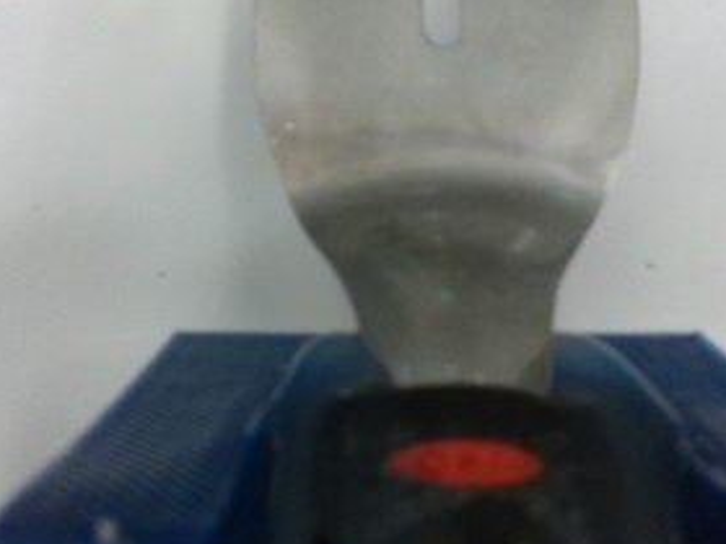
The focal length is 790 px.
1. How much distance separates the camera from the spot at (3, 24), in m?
0.137 meters
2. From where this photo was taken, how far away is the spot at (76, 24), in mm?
137 millimeters
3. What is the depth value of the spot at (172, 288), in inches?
5.0 inches
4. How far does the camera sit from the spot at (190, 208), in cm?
13.0 centimeters
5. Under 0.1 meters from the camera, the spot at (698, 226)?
no
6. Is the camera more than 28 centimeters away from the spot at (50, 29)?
no
